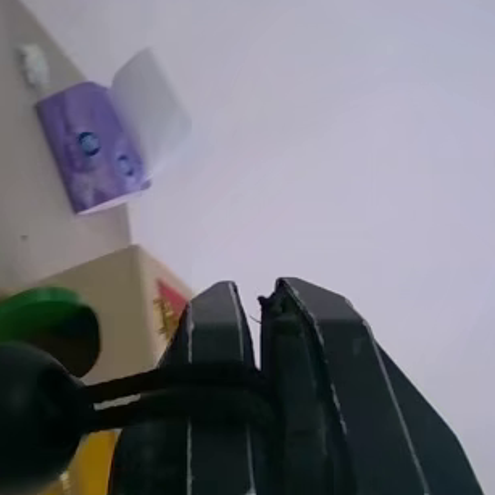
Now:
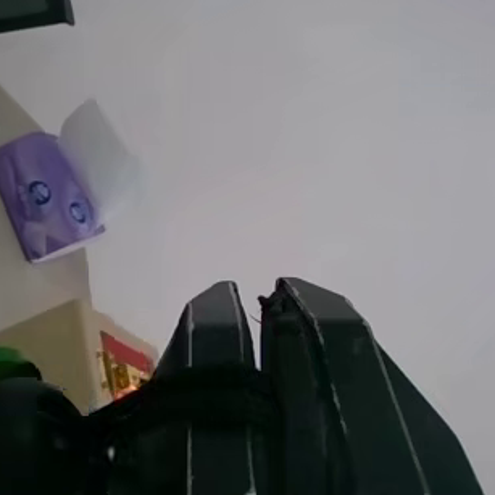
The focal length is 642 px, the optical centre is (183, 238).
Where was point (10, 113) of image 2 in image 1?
[60, 64]
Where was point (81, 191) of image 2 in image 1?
[129, 143]
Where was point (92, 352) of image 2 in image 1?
[149, 299]
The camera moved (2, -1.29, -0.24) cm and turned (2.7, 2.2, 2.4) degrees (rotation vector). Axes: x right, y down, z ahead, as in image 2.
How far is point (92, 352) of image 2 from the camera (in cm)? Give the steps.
In image 1: (149, 299)
Lens distortion: small
With the camera's turn undone = (149, 299) rotated by (-2.7, -2.2, -2.4) degrees = (127, 332)
Disparity in x = 127 - 92 = 35 px
Pixels from centre = 127 - 183 = -56 px
Depth = (focal length · move right - pixels from centre · move ahead) / disparity = (642 · 2 - (-56) · (-0.24)) / 35 = (1284 - 13.44) / 35 = 1270.56 / 35 = 36.3 cm
